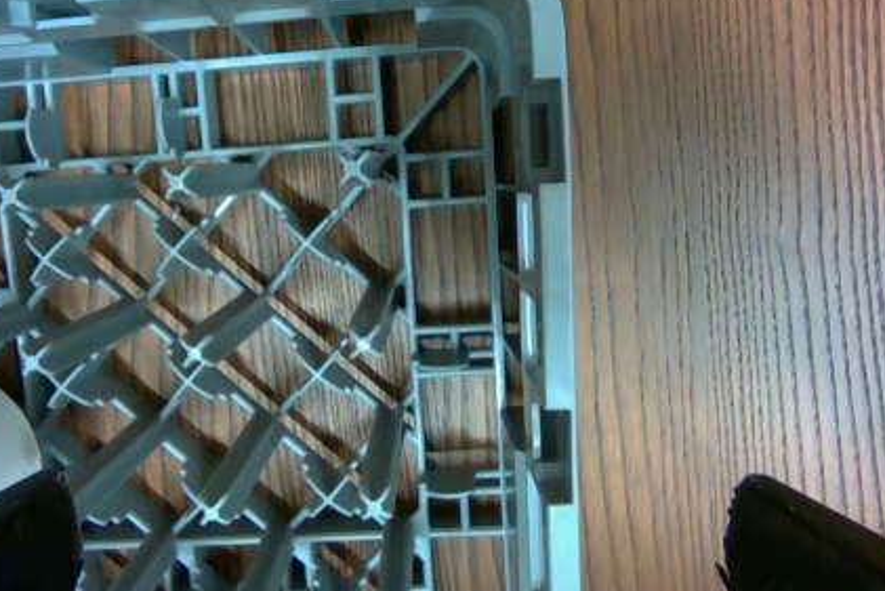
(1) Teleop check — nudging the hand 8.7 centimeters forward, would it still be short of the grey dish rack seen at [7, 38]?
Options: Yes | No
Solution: Yes
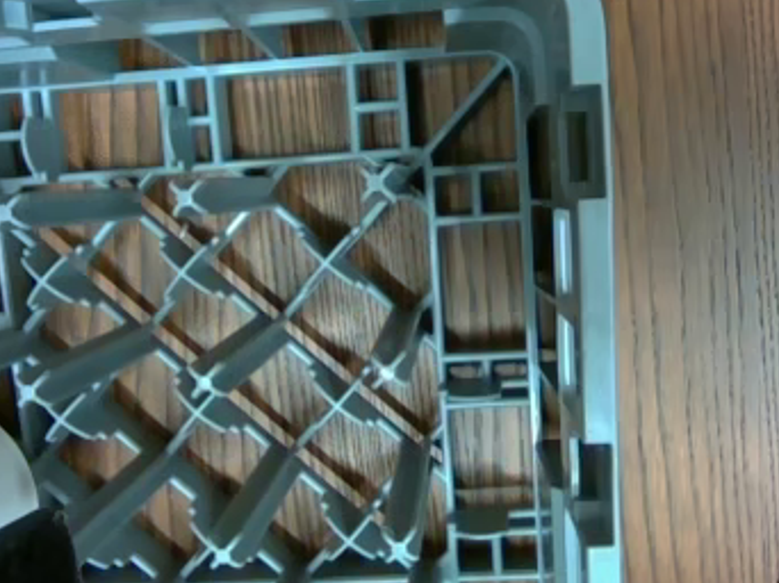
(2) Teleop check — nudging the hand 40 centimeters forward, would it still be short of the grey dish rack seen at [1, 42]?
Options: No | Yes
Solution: No
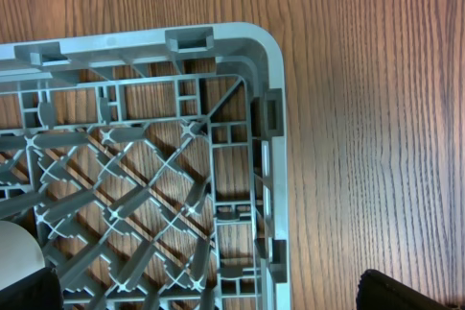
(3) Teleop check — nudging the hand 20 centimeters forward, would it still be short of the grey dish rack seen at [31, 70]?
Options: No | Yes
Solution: No
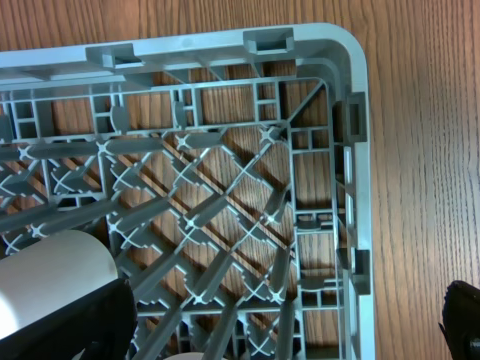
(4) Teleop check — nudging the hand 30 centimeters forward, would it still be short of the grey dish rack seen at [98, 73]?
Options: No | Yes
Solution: No
